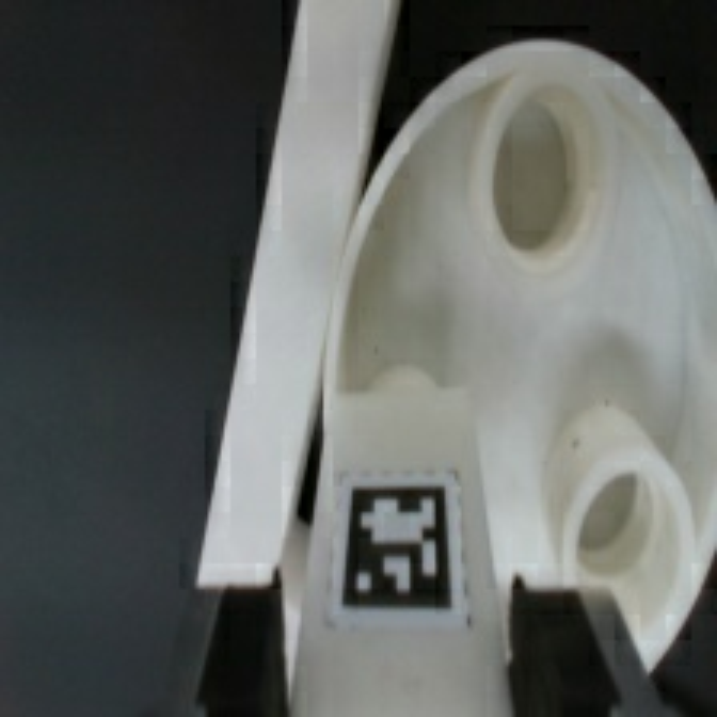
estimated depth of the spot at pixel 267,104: 6.0 inches.
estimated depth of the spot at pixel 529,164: 5.6 inches.
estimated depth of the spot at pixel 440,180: 5.5 inches.
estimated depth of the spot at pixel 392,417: 4.3 inches.
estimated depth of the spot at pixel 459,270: 5.7 inches.
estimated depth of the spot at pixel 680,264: 5.2 inches.
